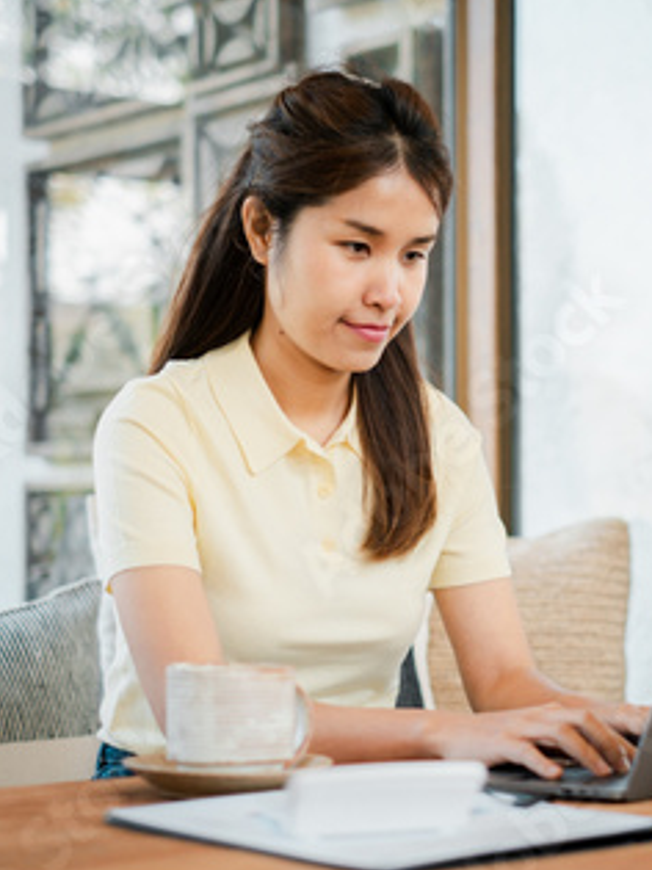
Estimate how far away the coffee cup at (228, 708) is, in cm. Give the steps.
Edges: (165, 715), (308, 715)
Physical size ≈ 9.4 cm
Size in pixels = 308 − 165 = 143 px
Focal length ≈ 1590 px
Distance = focal length × physical size / size in pixels = 1590 × 9.4 / 143 = 104.5 cm
